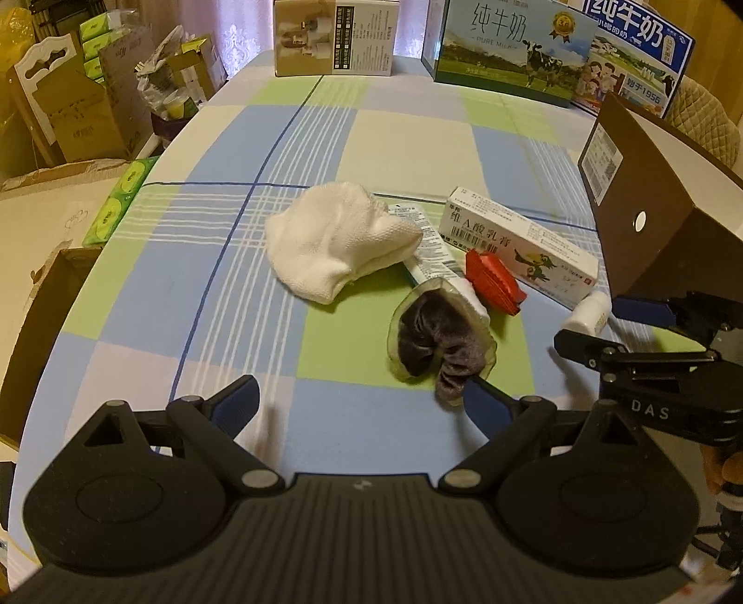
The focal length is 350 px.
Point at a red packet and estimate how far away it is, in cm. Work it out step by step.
Location: (491, 279)
Opposite edges: (468, 251), (518, 313)
Apparent span = √((518 − 468)² + (313 − 251)²) = 80 px
Real span ≈ 4.7 cm
Depth = focal length × real span ÷ apparent span = 350 × 4.7 ÷ 80 = 20.6 cm
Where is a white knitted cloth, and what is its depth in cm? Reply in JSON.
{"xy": [336, 235], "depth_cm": 19.9}
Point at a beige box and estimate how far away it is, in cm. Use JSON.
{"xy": [540, 259], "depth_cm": 22.1}
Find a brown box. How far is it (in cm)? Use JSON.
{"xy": [96, 120], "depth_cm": 67.5}
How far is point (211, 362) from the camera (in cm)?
19.2
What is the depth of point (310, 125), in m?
0.35
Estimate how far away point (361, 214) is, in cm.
19.0
